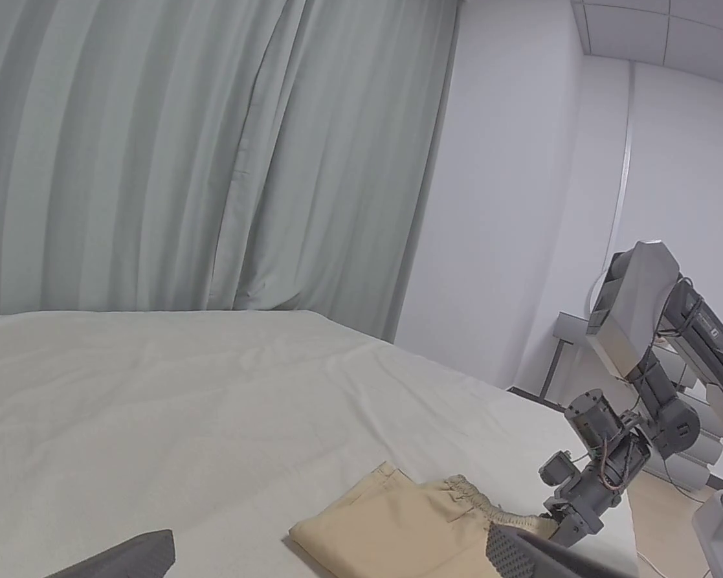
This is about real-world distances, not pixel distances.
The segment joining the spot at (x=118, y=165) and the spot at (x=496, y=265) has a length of 6.6 feet.
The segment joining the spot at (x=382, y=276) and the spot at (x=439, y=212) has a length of 1.9 feet.
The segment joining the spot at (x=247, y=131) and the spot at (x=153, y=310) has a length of 2.5 feet.
